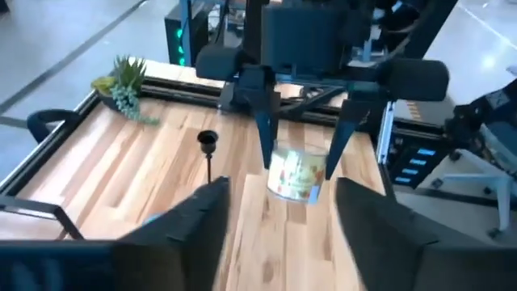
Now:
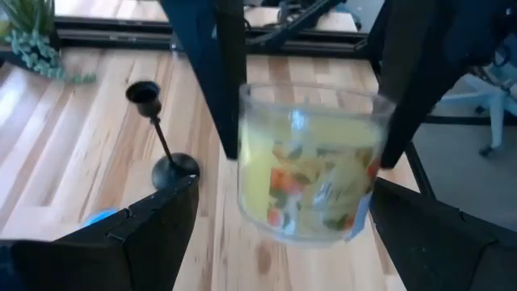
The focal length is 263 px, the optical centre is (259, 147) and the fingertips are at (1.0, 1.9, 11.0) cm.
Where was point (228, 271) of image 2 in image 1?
[240, 276]
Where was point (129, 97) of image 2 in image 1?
[198, 139]
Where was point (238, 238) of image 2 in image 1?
[250, 254]
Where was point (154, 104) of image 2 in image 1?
[212, 146]
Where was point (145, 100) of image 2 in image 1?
[207, 142]
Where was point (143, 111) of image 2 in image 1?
[204, 149]
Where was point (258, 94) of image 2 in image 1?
[280, 144]
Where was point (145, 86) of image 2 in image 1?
[209, 133]
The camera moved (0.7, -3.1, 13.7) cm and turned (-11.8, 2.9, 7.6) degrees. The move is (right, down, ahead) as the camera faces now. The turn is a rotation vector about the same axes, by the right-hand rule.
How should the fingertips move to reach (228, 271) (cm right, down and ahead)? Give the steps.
Match in image 1: (240, 276)
Lens distortion: small
With the camera's turn undone = (240, 276) rotated by (11.8, -2.9, -7.6) degrees = (241, 217)
Shift in y = 217 - 271 = -54 px
Pixels from centre = 217 - 147 = 70 px
Depth = (focal length * move down - pixels from centre * move ahead) / shift = (263 * (-3.1) - 70 * 13.7) / (-54) = (-815.3 - 959) / (-54) = -1774.3 / (-54) = 32.9 cm
Right of the camera = (x - centre x) * depth / focal length = (228 - 259) * 32.9 / 263 = -3.9 cm
Down from the camera = (y - centre y) * depth / focal length = (271 - 147) * 32.9 / 263 = 15.5 cm
From the fingertips = (right, down, depth) - fingertips = (-3.9, 15.5, 32.9) - (1.0, 1.9, 11.0) = (-4.9, 13.6, 21.9) cm
Is that point where the fingertips would close? no
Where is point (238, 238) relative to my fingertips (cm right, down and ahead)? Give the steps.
Match in image 1: (250, 254)
Lens distortion: small
With the camera's turn undone = (250, 254) rotated by (11.8, -2.9, -7.6) degrees = (248, 196)
Shift in y = 196 - 238 = -42 px
Pixels from centre = 196 - 147 = 49 px
Depth = (focal length * move down - pixels from centre * move ahead) / shift = (263 * (-3.1) - 49 * 13.7) / (-42) = (-815.3 - 671.3) / (-42) = -1486.6 / (-42) = 35.4 cm
Right of the camera = (x - centre x) * depth / focal length = (238 - 259) * 35.4 / 263 = -2.8 cm
Down from the camera = (y - centre y) * depth / focal length = (238 - 147) * 35.4 / 263 = 12.2 cm
From the fingertips = (right, down, depth) - fingertips = (-2.8, 12.2, 35.4) - (1.0, 1.9, 11.0) = (-3.8, 10.3, 24.4) cm
Is that point where the fingertips would close? no
